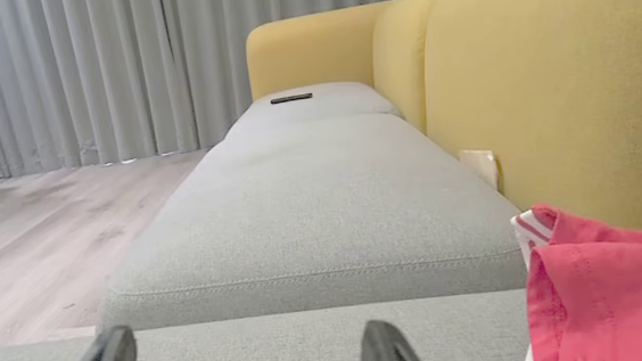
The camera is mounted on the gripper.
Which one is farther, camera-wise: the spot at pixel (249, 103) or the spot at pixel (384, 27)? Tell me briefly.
Probably the spot at pixel (249, 103).
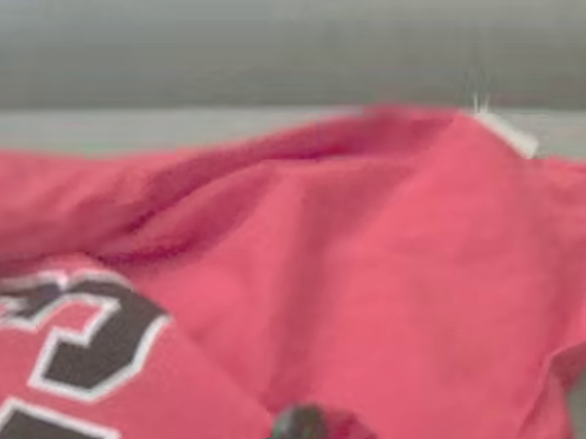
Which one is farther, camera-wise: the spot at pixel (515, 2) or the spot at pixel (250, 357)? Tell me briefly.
Probably the spot at pixel (515, 2).
